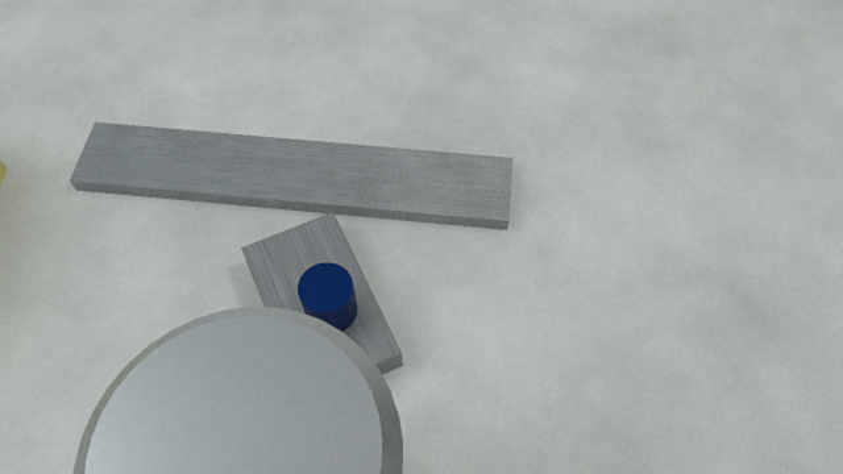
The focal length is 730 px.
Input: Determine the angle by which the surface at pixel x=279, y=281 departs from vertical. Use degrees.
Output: 90 degrees.
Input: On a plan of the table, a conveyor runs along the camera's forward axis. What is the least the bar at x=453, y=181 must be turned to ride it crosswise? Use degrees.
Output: 6 degrees.
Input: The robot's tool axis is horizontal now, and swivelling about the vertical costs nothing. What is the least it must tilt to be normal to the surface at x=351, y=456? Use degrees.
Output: 90 degrees.
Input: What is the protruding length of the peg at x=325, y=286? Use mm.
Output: 20 mm.
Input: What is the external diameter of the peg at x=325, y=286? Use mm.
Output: 20 mm.
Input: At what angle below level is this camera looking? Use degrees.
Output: 60 degrees.
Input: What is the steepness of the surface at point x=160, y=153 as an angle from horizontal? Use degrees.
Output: 0 degrees.
